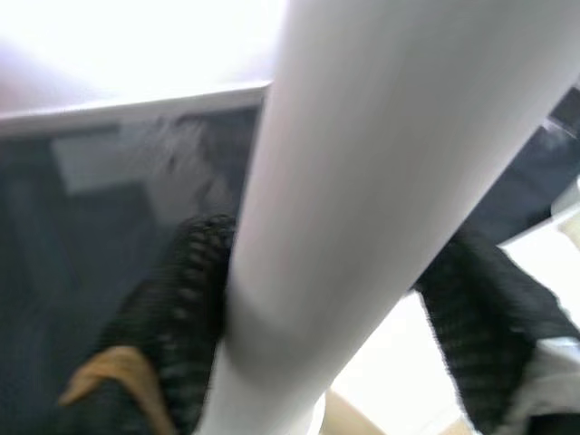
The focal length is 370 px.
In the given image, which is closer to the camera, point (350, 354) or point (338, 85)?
point (338, 85)

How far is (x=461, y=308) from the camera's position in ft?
0.22

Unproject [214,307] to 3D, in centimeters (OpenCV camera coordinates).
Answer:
(-1.4, 1.9, 6.9)

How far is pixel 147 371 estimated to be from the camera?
0.06 m

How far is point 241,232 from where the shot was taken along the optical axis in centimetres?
6.5

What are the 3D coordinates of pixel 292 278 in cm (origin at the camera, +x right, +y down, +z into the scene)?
(0.0, 1.1, 6.1)

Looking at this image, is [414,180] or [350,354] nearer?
[414,180]

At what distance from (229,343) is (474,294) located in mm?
49

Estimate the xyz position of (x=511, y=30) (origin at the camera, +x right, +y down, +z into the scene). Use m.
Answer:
(0.028, -0.023, 0.046)

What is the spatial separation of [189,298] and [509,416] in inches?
2.23

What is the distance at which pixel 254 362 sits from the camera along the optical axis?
0.08 metres

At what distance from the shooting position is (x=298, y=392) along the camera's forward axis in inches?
3.35

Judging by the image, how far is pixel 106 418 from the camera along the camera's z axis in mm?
55

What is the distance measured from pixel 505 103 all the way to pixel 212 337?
0.198 feet

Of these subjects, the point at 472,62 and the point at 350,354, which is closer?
the point at 472,62

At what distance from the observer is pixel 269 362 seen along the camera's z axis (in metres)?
0.07

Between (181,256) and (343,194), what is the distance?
1.36 inches

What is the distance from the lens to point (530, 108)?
0.05 m

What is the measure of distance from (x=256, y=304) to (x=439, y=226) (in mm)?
35

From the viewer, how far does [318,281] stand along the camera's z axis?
60mm

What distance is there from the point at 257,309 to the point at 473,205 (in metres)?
0.04
